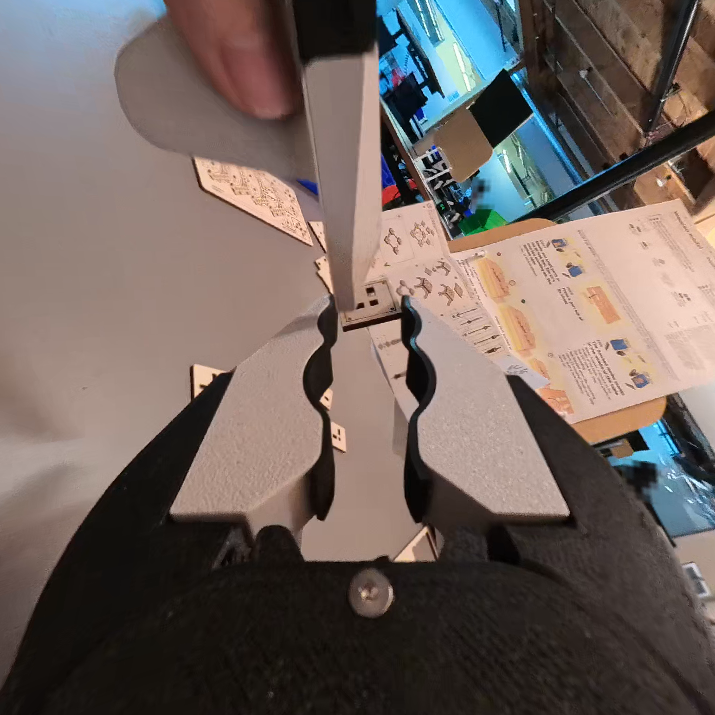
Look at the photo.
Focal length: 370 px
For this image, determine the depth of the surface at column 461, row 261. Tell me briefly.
562 millimetres.
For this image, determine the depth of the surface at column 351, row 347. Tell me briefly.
440 millimetres.
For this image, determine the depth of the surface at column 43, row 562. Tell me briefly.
148 millimetres.
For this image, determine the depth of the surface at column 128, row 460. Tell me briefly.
186 millimetres.
